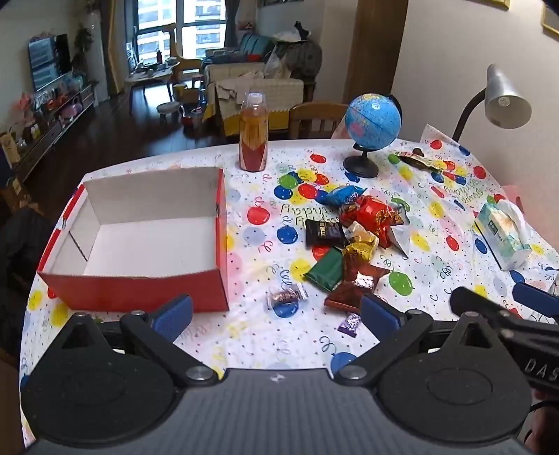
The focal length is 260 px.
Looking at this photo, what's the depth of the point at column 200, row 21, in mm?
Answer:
3366
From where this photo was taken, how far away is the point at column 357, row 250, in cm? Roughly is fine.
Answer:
40
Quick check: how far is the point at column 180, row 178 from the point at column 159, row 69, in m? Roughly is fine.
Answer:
3.56
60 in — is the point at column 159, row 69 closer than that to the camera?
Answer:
No
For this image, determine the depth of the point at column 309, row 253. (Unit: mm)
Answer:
447
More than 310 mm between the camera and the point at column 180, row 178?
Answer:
Yes
